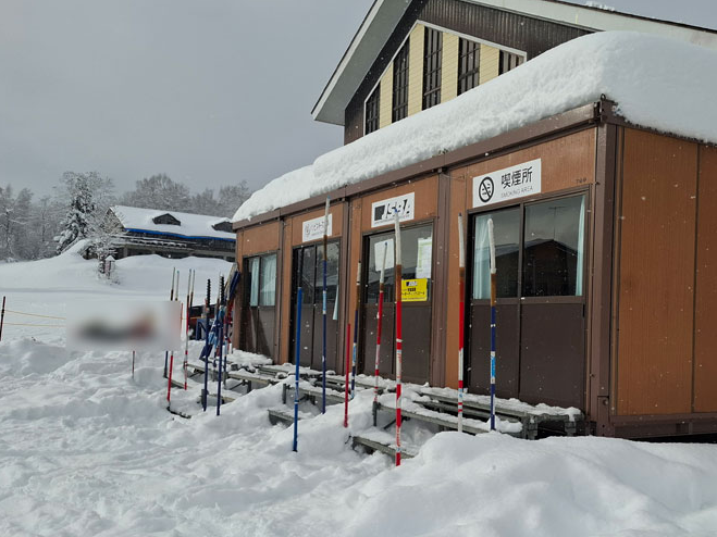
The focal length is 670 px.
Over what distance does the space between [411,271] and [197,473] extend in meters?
3.78

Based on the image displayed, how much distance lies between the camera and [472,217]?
7.66 metres

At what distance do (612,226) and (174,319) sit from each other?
9032 mm

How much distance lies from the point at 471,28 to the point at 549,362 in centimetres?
925

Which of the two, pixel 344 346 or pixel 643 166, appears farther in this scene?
pixel 344 346

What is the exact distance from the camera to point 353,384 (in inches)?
316

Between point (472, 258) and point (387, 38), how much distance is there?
1051 centimetres

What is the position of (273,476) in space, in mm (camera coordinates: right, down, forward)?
(-741, 1839, 5944)

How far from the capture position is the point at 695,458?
5037 mm

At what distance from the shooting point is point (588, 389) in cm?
587

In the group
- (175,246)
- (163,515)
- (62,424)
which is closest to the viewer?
(163,515)

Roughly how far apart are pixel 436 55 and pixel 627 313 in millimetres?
10077

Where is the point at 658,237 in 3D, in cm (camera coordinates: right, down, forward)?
(283, -29, 611)

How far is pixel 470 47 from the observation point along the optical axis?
13.6m

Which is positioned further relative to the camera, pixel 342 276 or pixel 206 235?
pixel 206 235

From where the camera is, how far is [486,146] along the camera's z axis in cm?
734

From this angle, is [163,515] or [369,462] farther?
[369,462]

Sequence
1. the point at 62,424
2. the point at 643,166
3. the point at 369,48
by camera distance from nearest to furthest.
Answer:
the point at 643,166
the point at 62,424
the point at 369,48

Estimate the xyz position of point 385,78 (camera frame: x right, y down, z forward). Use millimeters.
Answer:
(690, -4632, 16573)

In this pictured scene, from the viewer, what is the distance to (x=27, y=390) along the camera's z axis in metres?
11.5

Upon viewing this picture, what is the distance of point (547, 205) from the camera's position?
6623 mm

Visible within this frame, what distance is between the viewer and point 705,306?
6.36 metres

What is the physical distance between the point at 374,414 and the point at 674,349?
310 centimetres
